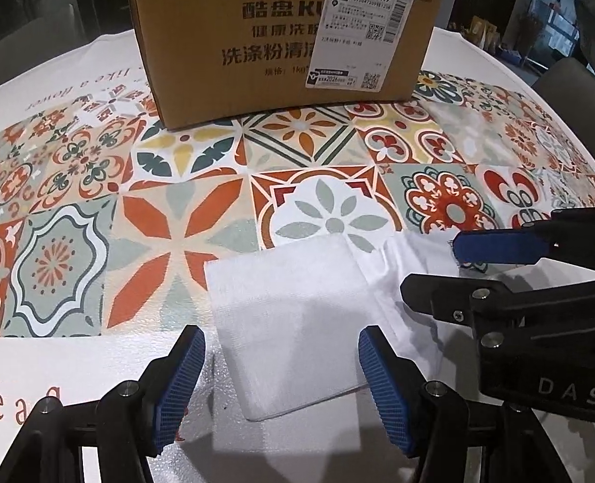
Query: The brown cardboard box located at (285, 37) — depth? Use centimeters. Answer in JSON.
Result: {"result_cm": 17.1}
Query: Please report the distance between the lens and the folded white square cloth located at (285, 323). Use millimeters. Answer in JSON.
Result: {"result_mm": 136}
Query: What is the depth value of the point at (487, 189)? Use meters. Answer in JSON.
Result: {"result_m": 0.203}
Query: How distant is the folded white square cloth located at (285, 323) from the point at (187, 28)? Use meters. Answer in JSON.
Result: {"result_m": 0.183}
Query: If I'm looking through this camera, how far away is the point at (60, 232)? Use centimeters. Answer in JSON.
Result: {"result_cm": 15.4}
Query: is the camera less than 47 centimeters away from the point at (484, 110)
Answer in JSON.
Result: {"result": true}
